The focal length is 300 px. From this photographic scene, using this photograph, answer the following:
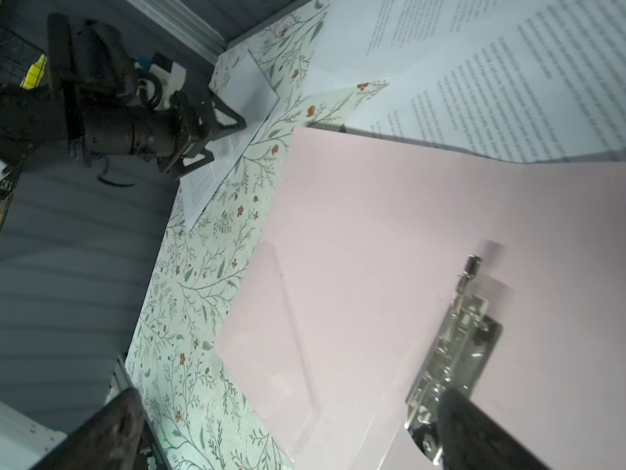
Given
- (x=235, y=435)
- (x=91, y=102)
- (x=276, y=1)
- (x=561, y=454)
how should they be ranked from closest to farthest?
1. (x=561, y=454)
2. (x=91, y=102)
3. (x=235, y=435)
4. (x=276, y=1)

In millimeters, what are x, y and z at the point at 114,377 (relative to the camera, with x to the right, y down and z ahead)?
(-468, 314, 663)

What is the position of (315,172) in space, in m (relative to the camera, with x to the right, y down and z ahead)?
(0.001, -0.073, 0.369)

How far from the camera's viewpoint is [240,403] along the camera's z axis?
14.27 inches

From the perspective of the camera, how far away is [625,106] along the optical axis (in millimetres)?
198

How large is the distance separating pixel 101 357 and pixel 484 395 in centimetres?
76.9

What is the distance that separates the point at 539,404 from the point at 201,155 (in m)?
0.541

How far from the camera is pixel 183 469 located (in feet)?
1.333

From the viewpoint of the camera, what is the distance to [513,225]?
0.220 meters

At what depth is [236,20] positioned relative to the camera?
636 millimetres

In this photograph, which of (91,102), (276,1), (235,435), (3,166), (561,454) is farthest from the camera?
(276,1)

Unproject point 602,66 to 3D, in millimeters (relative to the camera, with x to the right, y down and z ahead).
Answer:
(190, -104, 210)

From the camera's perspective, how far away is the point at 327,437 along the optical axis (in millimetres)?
274

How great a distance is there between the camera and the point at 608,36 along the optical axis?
0.695 ft

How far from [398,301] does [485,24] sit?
23.8 centimetres

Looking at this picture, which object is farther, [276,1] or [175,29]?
[175,29]

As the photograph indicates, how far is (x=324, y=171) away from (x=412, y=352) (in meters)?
0.206

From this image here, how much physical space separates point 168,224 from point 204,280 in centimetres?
24.0

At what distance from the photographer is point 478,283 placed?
22.6 cm

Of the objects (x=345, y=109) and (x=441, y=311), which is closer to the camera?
(x=441, y=311)

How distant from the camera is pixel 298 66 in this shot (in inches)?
17.74

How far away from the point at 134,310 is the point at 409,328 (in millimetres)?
680

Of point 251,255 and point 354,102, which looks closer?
point 354,102
